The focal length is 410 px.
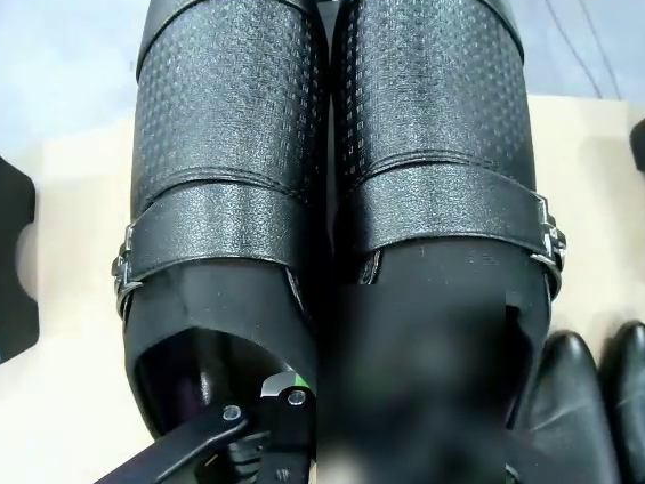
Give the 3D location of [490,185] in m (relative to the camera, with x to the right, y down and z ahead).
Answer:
(0.046, -0.015, 0.106)

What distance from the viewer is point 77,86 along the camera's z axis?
1206 millimetres

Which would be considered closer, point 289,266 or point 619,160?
point 289,266

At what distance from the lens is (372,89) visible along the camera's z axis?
120 mm

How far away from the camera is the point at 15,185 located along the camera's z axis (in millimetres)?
317

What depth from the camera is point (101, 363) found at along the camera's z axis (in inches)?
12.87

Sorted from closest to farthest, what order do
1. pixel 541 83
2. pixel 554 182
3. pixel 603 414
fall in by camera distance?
pixel 603 414 < pixel 554 182 < pixel 541 83

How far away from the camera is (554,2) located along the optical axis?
1170 millimetres

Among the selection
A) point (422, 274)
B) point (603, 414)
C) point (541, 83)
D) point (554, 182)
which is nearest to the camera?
point (422, 274)

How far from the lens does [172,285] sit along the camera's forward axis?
10.4 centimetres

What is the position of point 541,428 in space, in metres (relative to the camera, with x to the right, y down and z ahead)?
(0.174, 0.151, 0.276)

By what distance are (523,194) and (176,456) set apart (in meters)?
0.12

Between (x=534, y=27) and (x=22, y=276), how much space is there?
1.53m

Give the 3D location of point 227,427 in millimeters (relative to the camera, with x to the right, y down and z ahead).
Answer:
(-24, 47, 97)

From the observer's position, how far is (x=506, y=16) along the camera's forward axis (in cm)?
12.1

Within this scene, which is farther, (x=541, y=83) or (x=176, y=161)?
(x=541, y=83)

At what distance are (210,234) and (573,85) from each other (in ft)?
4.71

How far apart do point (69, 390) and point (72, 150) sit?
0.24 meters

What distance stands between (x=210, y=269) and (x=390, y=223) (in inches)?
1.89

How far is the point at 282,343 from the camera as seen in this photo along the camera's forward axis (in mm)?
103

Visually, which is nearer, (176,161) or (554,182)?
(176,161)

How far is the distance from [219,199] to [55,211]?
0.34m

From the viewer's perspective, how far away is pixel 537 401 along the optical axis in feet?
0.94
